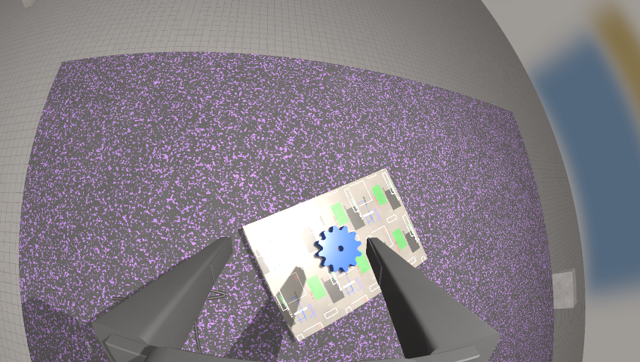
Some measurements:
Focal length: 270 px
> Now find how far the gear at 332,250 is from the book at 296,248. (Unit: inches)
roughly 1.4 inches
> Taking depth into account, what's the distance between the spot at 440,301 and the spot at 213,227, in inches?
roughly 8.7 inches
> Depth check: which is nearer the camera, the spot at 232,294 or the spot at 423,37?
the spot at 232,294
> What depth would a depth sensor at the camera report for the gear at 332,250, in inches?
roughly 10.1 inches
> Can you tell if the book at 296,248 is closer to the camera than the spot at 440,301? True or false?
false
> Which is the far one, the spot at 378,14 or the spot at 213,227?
the spot at 378,14
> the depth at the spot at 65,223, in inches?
roughly 7.4 inches
